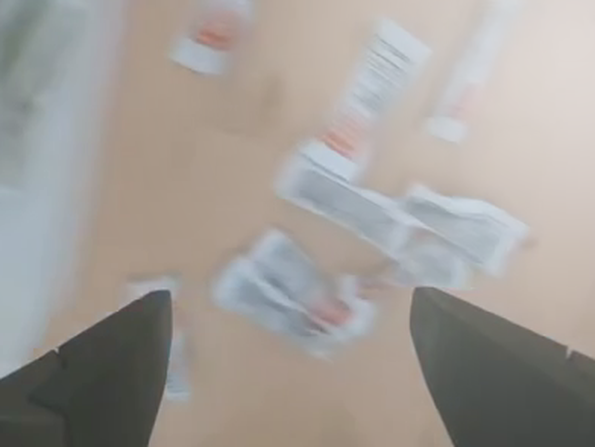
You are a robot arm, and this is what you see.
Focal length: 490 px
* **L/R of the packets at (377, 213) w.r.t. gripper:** Right
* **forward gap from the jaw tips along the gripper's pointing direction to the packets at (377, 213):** 106 millimeters
